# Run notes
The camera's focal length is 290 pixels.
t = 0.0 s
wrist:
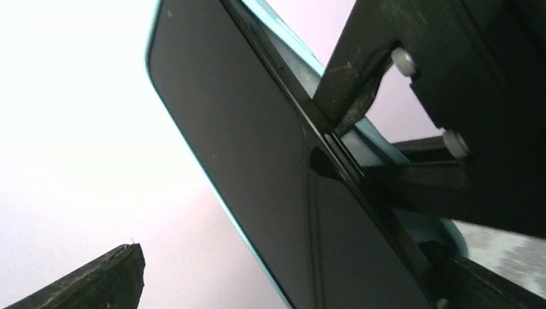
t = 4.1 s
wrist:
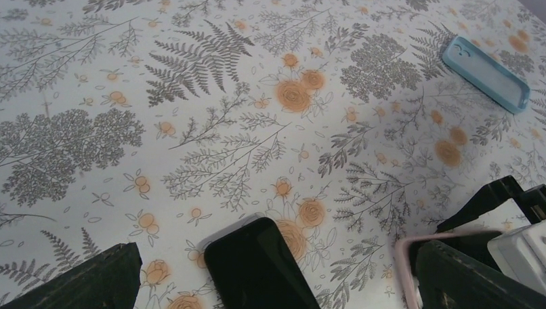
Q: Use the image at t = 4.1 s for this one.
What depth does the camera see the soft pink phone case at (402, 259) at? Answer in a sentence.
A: The soft pink phone case at (402, 259) is at a depth of 29.6 cm.
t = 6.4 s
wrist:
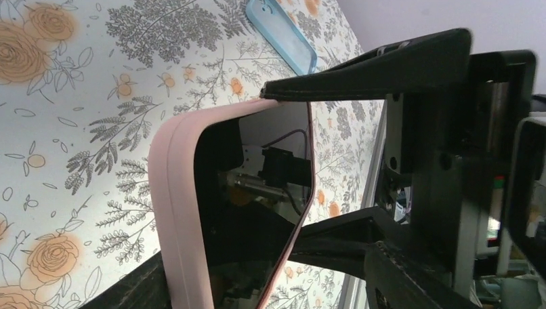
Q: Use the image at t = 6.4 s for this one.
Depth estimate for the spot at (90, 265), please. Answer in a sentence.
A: From the lens, the spot at (90, 265) is about 20.3 cm away.
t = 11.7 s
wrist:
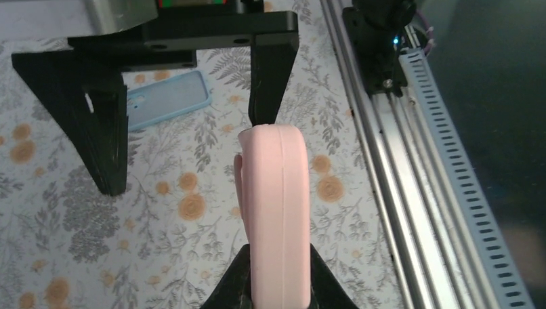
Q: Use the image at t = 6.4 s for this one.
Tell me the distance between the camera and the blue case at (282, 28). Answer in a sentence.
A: From the lens, the blue case at (282, 28) is about 46.7 cm away.
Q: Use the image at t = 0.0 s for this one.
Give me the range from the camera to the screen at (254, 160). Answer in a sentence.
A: The photo places the screen at (254, 160) at a depth of 11.9 cm.
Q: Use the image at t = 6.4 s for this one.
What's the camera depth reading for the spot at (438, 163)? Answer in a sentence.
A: The spot at (438, 163) has a depth from the camera of 13.7 cm.
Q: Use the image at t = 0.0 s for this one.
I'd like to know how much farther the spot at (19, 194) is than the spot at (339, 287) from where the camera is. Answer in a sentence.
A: Relative to the camera, the spot at (19, 194) is deeper than the spot at (339, 287) by 21.6 cm.
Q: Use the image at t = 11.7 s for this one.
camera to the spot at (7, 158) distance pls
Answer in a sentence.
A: The spot at (7, 158) sits 46.9 cm from the camera.
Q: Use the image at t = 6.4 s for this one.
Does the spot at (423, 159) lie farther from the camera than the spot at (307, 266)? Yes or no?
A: No.
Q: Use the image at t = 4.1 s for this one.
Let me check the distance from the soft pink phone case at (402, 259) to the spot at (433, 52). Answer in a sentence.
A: The Euclidean distance from the soft pink phone case at (402, 259) to the spot at (433, 52) measures 34.8 cm.
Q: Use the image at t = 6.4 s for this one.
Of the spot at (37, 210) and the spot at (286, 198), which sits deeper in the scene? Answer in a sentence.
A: Of the spot at (37, 210) and the spot at (286, 198), the camera is farther from the spot at (37, 210).
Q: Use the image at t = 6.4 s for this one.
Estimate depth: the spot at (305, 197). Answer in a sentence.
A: The depth of the spot at (305, 197) is 17.6 cm.
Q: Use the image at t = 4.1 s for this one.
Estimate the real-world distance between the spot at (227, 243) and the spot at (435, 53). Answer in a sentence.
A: The direct distance between the spot at (227, 243) and the spot at (435, 53) works out to 44.3 cm.
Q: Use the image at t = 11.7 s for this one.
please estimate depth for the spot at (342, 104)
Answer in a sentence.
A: The spot at (342, 104) sits 48.9 cm from the camera.
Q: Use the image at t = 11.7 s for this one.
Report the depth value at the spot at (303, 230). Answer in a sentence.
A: Relative to the camera, the spot at (303, 230) sits at a depth of 6.2 cm.
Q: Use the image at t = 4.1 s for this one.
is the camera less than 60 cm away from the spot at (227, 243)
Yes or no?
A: Yes.
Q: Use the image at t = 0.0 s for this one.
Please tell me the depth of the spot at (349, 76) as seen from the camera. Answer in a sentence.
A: The spot at (349, 76) lies at roughly 7.8 cm from the camera.
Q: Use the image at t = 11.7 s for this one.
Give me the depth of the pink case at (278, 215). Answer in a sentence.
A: The depth of the pink case at (278, 215) is 6.1 cm.
